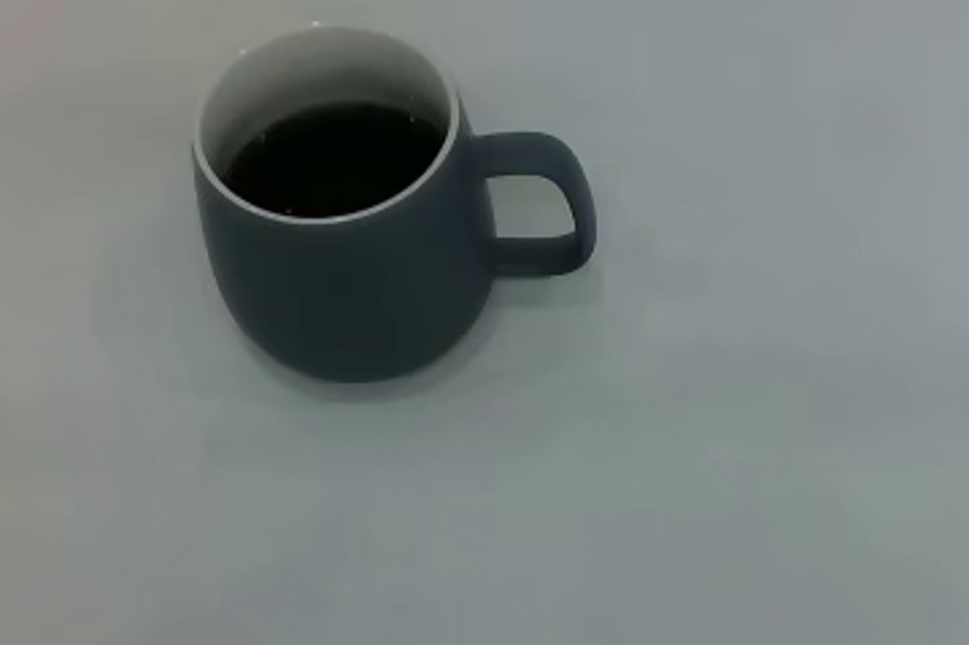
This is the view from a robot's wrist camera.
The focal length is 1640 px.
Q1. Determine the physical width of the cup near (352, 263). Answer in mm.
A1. Probably around 90 millimetres.

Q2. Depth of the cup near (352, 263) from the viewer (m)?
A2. Somewhere near 0.459 metres.

